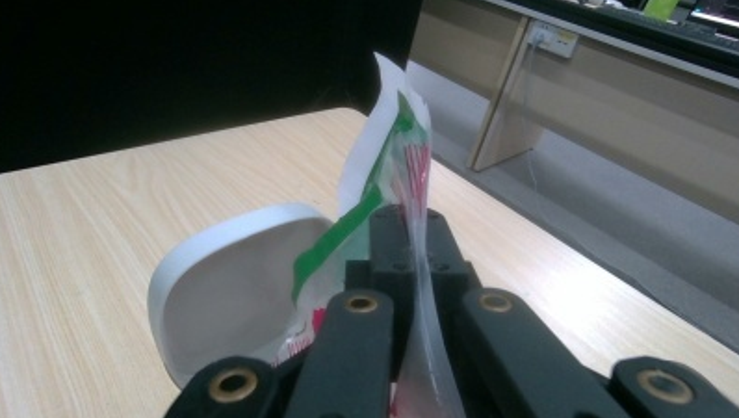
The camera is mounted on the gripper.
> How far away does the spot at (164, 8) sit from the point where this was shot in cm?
69.7cm.
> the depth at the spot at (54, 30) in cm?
The camera is 60.4cm from the spot at (54, 30).
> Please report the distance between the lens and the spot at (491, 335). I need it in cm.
I'd estimate 6.2cm.
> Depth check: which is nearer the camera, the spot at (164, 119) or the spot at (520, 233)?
Looks like the spot at (520, 233).
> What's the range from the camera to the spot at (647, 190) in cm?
Somewhere near 206.5cm.
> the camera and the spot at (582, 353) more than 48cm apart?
No.
